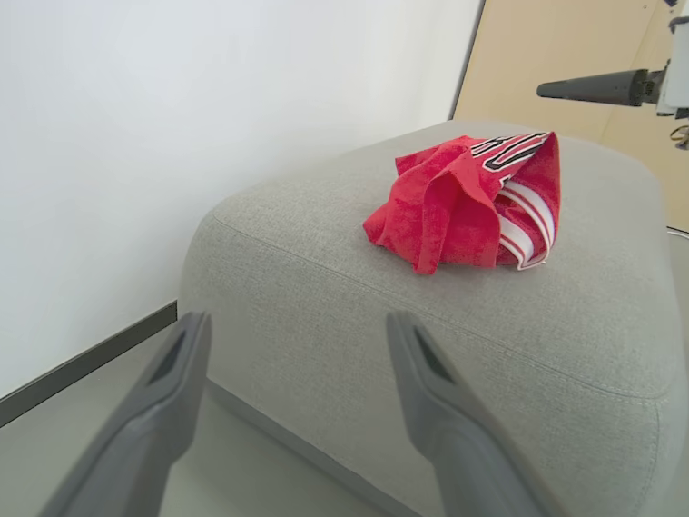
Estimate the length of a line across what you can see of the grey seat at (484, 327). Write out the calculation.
Actual size ≈ 53.3 cm
Edge pixels: (181, 281), (684, 359)
Apparent size = √((684 - 181)² + (359 - 281)²) = 509 px
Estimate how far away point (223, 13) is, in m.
0.67
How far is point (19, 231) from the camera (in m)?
0.54
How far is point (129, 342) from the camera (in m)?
0.78
